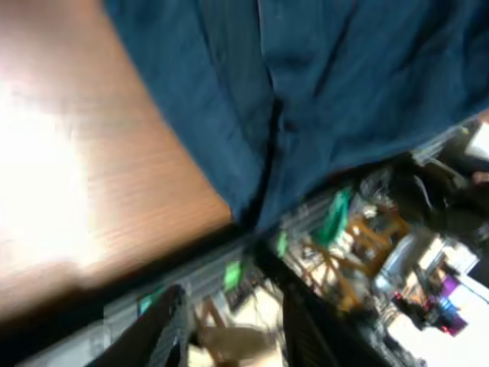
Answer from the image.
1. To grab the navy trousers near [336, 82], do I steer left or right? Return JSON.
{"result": "right"}
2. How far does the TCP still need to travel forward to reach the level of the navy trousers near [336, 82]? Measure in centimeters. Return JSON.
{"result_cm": 20.8}
